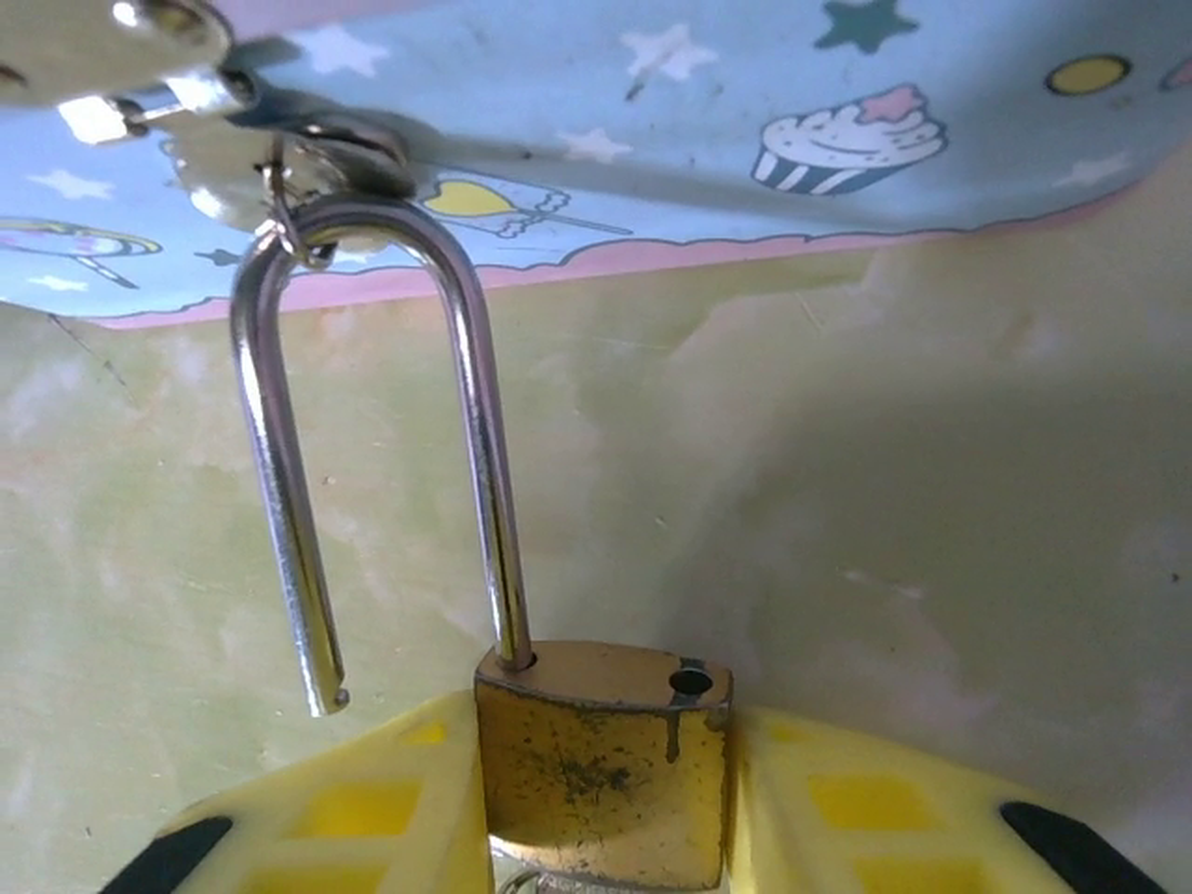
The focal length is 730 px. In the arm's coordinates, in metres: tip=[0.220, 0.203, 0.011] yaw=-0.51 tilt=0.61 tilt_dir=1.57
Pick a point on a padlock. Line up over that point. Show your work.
Padlock: at (600, 785)
Spot straight below the gripper: (615, 732)
Error right in the picture ≈ 0.003 m
Error up in the picture ≈ -0.002 m
Picture right, in the arm's axes = (cos(yaw), sin(yaw)) = (cos(-0.51), sin(-0.51)) = (0.873, -0.488)
Picture up, in the arm's axes = (-sin(yaw), cos(yaw)) = (0.488, 0.873)
Move = error right * picture right + error up * picture up = 0.003 * (0.873, -0.488) + (-0.002) * (0.488, 0.873) = (0.002, -0.003) m
Goal = tip + move = (0.220, 0.203) + (0.002, -0.003) = (0.222, 0.200) m
Length of the move = sqrt(0.002^2 + (-0.003)^2) = 0.004 m
Lined up before moving (within 0.02 m)? 0.004 < 0.02, so yes
